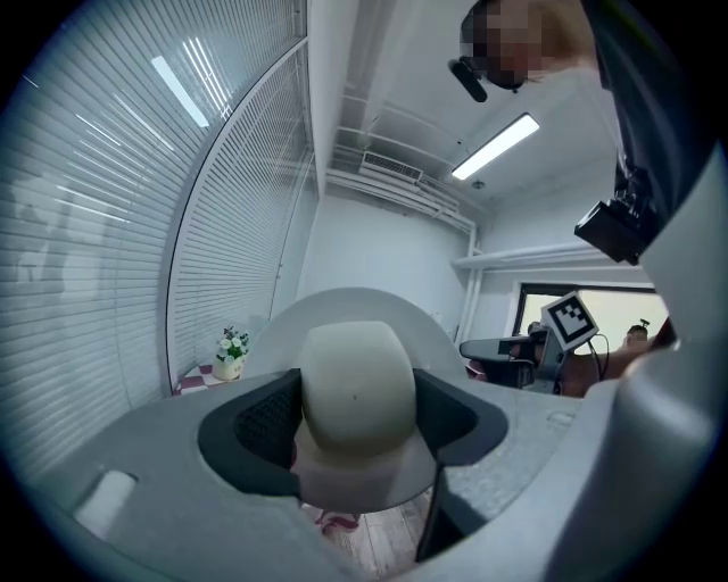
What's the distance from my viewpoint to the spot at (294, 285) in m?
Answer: about 2.24 m
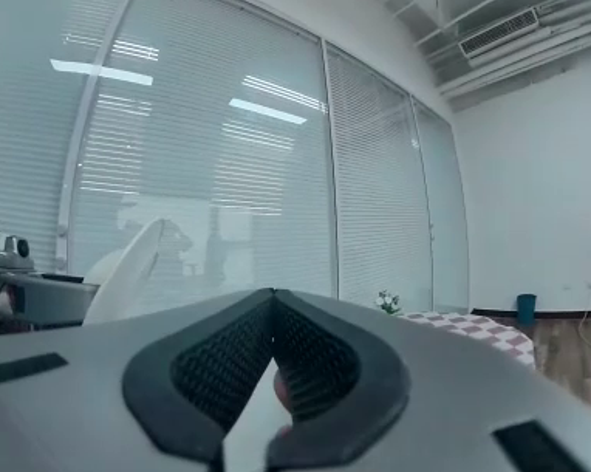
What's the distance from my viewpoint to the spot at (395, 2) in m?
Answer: about 1.63 m
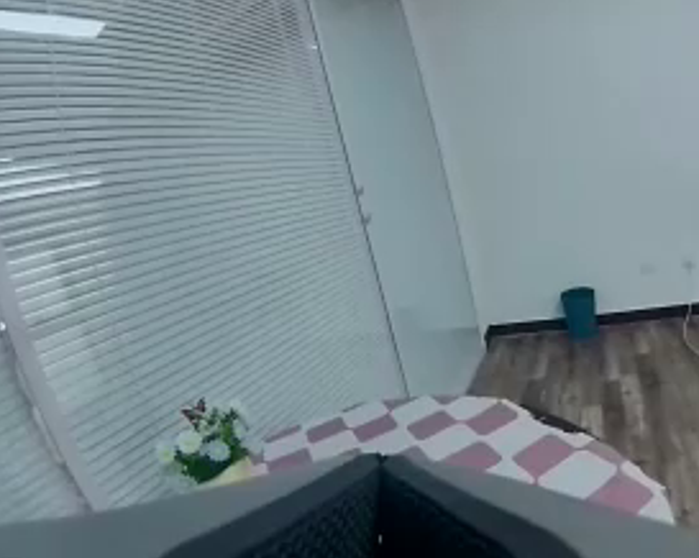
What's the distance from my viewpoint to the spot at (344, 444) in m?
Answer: about 0.71 m
